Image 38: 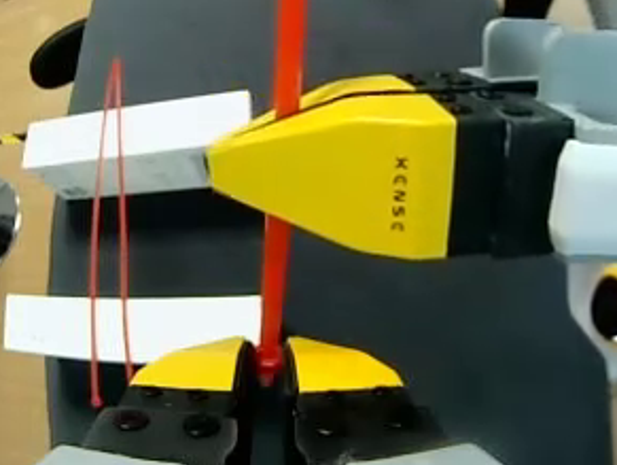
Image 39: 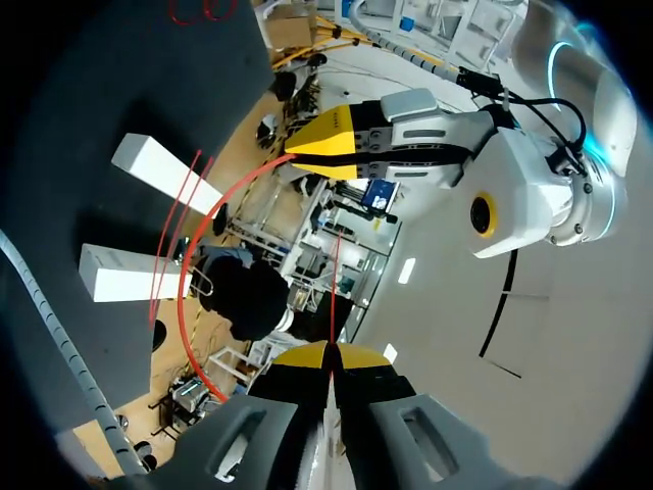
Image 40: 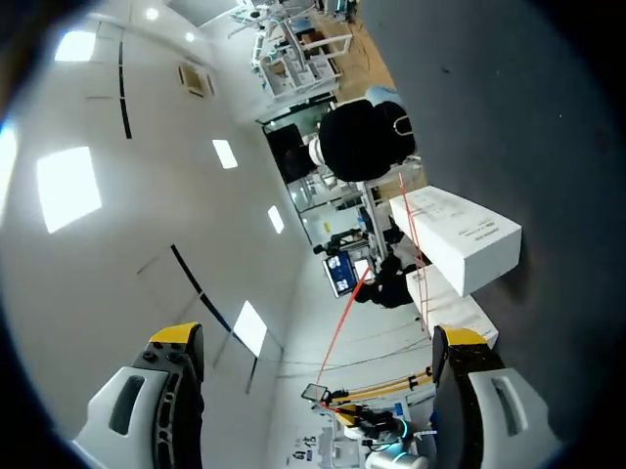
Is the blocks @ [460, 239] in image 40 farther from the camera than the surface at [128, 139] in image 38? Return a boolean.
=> false
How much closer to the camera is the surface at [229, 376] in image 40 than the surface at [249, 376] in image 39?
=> 199.2 centimeters
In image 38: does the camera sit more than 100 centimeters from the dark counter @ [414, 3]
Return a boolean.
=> false
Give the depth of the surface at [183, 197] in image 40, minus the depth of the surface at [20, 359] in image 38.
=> 77.6 centimeters
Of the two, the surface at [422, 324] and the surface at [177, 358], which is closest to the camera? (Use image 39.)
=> the surface at [177, 358]
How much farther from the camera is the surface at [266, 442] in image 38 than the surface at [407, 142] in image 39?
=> 35.1 centimeters
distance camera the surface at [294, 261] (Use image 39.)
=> 210.8 centimeters
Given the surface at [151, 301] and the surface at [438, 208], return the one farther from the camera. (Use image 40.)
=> the surface at [151, 301]
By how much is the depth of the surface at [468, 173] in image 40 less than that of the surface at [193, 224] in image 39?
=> 122.6 centimeters
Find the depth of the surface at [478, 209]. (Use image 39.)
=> 11.2 centimeters
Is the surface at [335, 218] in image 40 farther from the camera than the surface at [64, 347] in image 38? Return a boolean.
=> true
